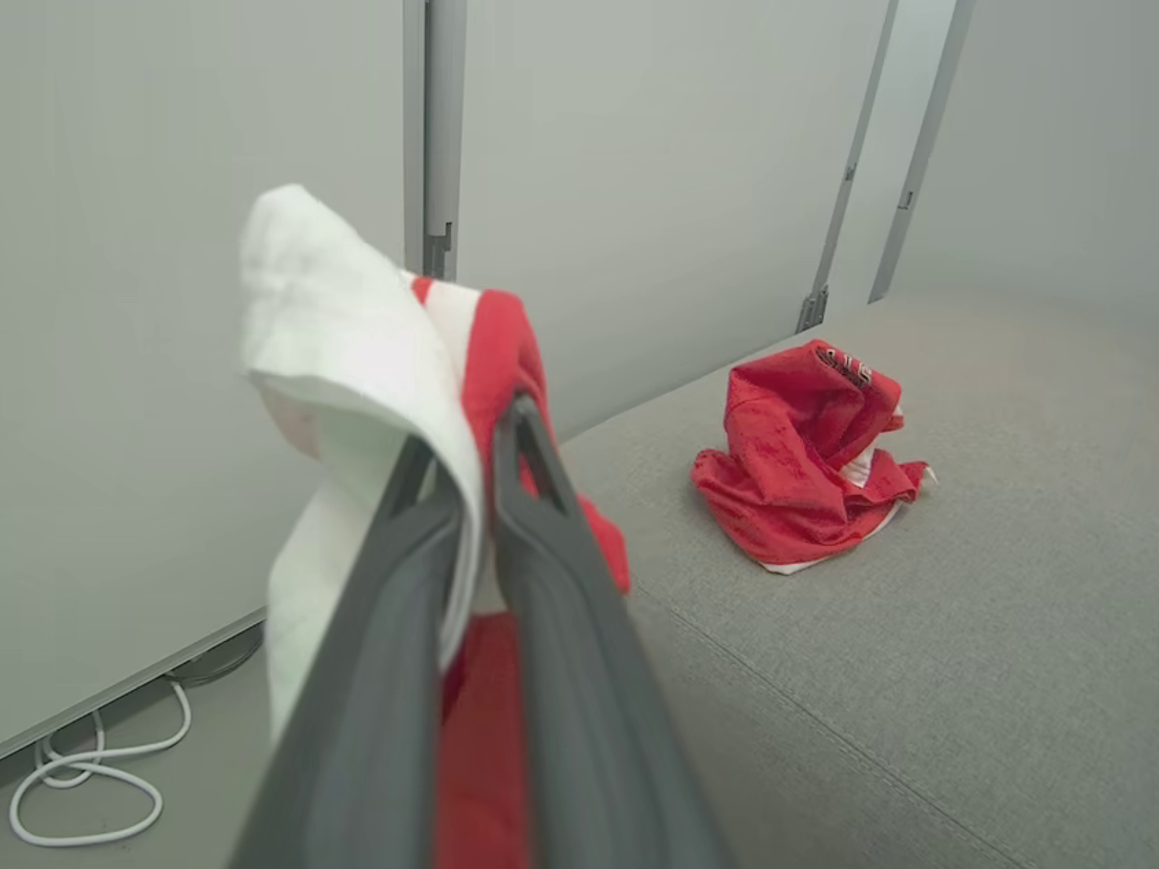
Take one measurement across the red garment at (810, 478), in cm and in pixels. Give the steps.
Real size: about 15.0 cm
Endpoints: (770, 356), (836, 553)
Apparent size = sqrt((836 - 770)^2 + (553 - 356)^2) = 208 px
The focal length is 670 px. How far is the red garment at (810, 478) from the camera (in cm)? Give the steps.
Distance = focal length * real size / apparent size = 670 * 15.0 / 208 = 48.3 cm
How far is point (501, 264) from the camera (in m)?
0.84
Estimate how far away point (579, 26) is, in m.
0.78
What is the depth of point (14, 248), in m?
0.50
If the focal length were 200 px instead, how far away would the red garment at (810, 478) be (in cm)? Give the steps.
Distance = focal length * real size / apparent size = 200 * 15.0 / 208 = 14.4 cm
